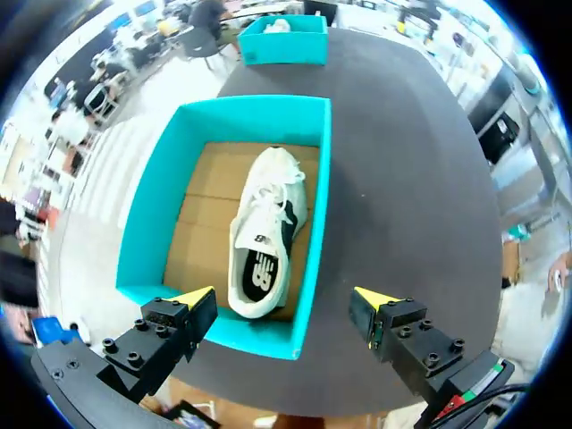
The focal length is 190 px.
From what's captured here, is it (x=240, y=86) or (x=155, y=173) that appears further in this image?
(x=240, y=86)

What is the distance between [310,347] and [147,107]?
9.984ft

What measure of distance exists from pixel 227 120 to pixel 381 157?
0.35m

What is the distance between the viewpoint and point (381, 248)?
32.6cm

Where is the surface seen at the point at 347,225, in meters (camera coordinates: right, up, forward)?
(0.119, -0.013, 0.344)

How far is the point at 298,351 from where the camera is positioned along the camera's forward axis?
6.65 inches

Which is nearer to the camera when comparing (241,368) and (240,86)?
(241,368)

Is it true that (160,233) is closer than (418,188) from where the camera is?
Yes

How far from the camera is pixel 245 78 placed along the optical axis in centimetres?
50.2

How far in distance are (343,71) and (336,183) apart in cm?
46.4

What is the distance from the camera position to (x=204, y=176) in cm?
38.9

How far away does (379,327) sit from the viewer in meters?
0.07

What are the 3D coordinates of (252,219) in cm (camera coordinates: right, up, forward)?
(-4.2, -0.1, 25.0)

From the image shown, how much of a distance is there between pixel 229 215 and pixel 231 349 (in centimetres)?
26.6

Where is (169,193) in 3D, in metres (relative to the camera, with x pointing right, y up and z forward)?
(-0.233, 0.052, 0.331)

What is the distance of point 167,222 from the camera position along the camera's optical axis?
336mm

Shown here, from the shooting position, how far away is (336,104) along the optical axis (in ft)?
1.43

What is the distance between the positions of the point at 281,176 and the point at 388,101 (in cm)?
46.7

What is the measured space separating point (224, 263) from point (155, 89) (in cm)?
328.9

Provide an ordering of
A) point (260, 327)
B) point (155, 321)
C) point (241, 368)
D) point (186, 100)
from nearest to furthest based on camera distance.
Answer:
point (155, 321)
point (260, 327)
point (241, 368)
point (186, 100)

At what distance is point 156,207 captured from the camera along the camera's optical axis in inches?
11.84

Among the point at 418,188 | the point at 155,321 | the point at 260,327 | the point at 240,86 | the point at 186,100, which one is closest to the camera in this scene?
the point at 155,321

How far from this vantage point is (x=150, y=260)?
0.29 m
